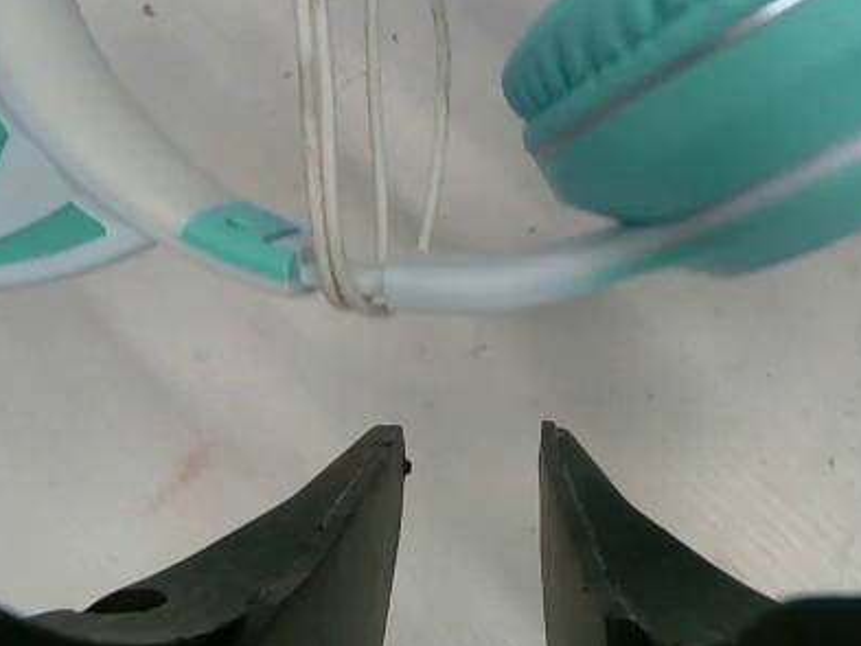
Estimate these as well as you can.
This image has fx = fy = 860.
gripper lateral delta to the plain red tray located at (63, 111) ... Plain red tray not found
the teal ear cup located at (789, 36) horizontal side vs hand ... Right
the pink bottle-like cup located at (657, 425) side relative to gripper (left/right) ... Pink bottle-like cup not found
